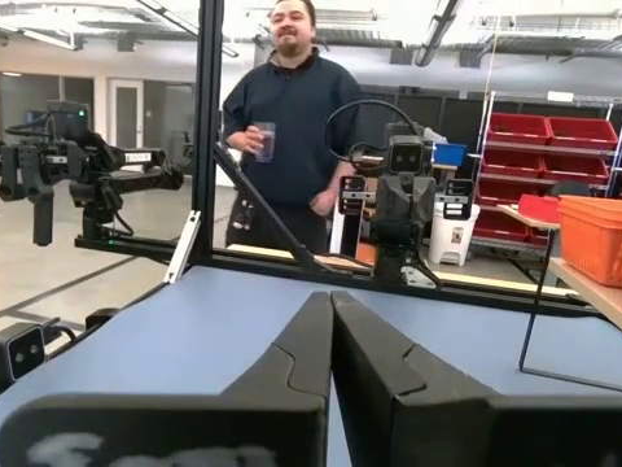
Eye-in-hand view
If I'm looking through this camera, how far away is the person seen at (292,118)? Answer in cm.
120.9 cm.
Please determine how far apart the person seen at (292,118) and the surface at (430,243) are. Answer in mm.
2646 mm.
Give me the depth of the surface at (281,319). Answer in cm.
56.4 cm.
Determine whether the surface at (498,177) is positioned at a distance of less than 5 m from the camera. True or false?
True.
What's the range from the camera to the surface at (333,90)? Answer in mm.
1229 mm.
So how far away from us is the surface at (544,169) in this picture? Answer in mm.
3651 mm.
